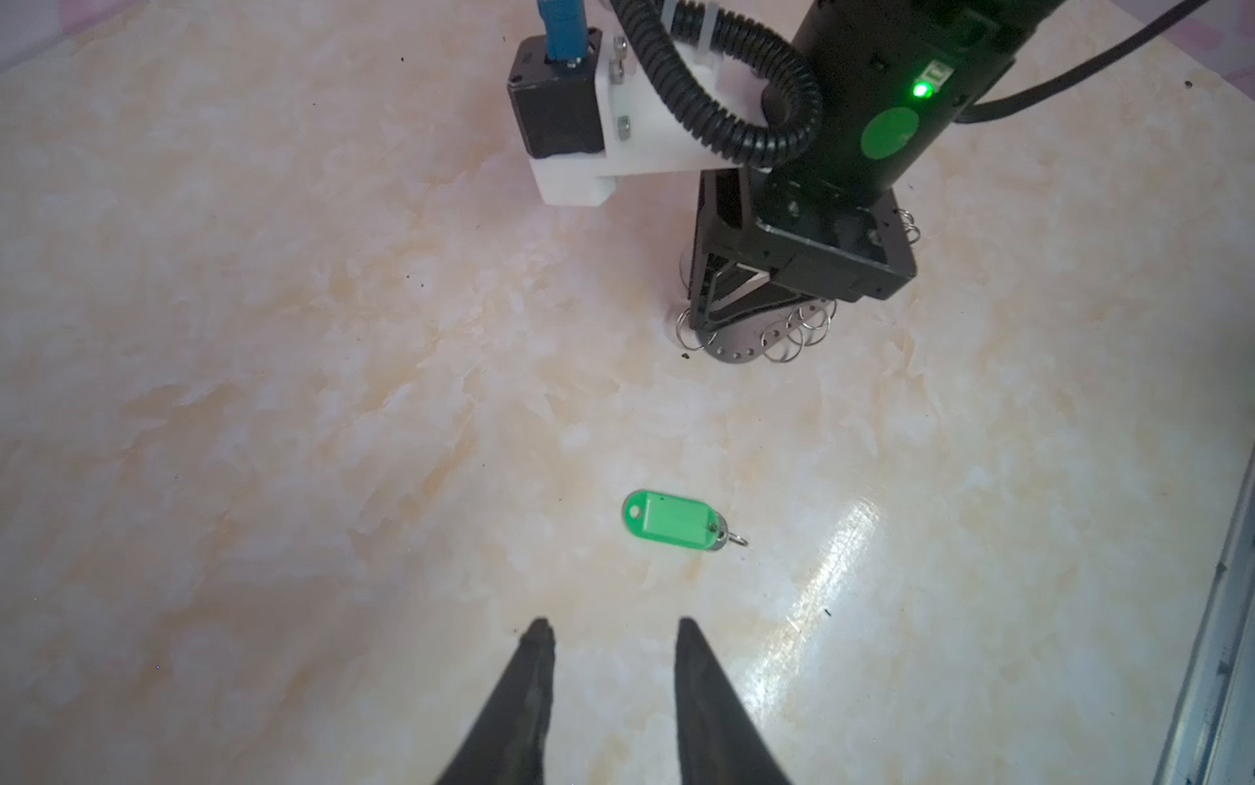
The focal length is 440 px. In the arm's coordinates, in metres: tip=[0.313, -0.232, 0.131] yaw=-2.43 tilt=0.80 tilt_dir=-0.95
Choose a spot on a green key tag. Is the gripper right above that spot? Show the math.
Green key tag: pixel (671, 524)
Where the gripper would land: (582, 595)
Gap right in the picture ≈ 0.045 m
Gap up in the picture ≈ 0.030 m
Picture right, in the arm's axes = (cos(yaw), sin(yaw)) = (cos(-2.43), sin(-2.43)) = (-0.757, -0.653)
Picture up, in the arm's axes = (-sin(yaw), cos(yaw)) = (0.653, -0.757)
Move = gap right × picture right + gap up × picture up = 0.045 × (-0.757, -0.653) + 0.030 × (0.653, -0.757) = (-0.014, -0.052) m
Target = tip + move = (0.313, -0.232) + (-0.014, -0.052) = (0.299, -0.284) m
Distance to move = √((-0.014)² + (-0.052)²) = 0.054 m
Lined up (within 0.02 m)? 0.054 ≥ 0.02, so no
